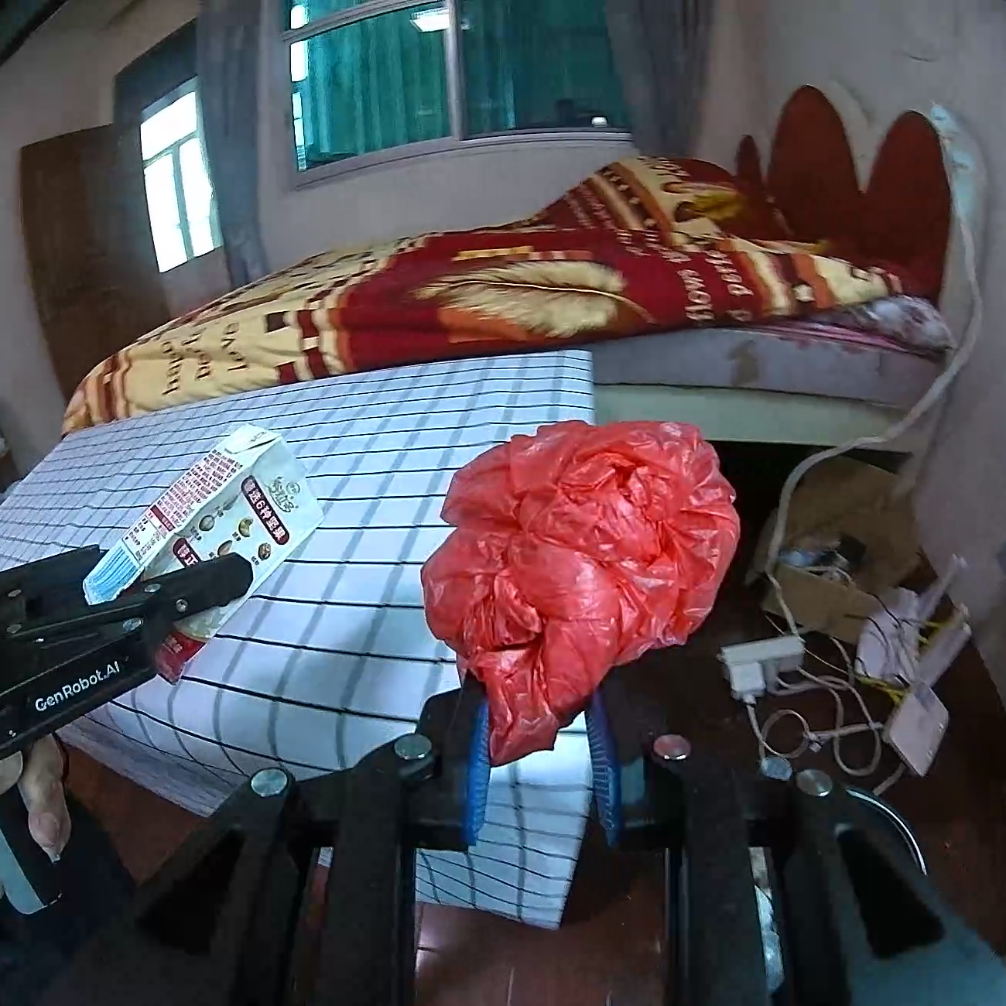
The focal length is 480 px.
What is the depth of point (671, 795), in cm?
6.9
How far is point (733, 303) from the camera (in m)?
0.58
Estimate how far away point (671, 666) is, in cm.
72.7
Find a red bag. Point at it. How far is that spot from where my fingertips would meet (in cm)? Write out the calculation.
Where the fingertips would meet: at (541, 664), depth ≈ 12.9 cm
Red bag: at (590, 546), depth ≈ 9.8 cm
Ahead = object depth − fingertip depth = 9.8 − 12.9 = -3.1 cm
Right of the fingertips ≈ 1.0 cm
Down from the fingertips ≈ -3.4 cm
Total distance = √(ahead² + right² + down²) = √((-3.1)² + 1.0² + (-3.4)²) = 4.7 cm
